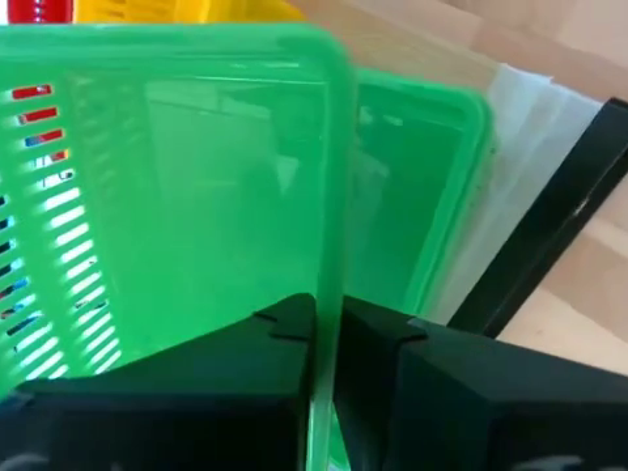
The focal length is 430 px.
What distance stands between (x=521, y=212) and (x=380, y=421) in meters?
0.143

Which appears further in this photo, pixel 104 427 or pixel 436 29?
pixel 436 29

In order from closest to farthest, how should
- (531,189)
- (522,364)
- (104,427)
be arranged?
(104,427), (522,364), (531,189)

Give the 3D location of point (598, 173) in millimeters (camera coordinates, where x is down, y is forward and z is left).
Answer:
(-20, 141, -90)

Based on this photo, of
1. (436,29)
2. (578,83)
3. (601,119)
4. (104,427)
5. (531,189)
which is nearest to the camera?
(104,427)

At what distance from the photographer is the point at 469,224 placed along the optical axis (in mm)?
196

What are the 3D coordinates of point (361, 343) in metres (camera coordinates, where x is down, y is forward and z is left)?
(0.019, 0.077, -0.008)

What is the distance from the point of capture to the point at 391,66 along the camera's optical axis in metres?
0.210

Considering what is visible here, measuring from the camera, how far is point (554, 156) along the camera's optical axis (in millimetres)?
172

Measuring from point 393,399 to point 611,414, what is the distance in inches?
1.15

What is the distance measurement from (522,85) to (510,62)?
162 millimetres

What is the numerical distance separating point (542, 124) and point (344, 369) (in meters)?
0.141

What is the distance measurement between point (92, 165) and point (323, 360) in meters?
0.175

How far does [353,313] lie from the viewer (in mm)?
82

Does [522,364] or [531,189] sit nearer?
[522,364]

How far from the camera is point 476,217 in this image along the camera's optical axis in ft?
0.642

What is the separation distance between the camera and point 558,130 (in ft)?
0.558

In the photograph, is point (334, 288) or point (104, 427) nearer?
point (104, 427)

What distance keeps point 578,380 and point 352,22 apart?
0.213 meters

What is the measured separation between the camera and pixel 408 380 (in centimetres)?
6.1

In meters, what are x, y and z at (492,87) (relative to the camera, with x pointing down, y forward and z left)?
(-0.062, 0.183, -0.074)

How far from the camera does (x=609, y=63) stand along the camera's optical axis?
0.907 feet

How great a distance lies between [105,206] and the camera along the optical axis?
0.216 m
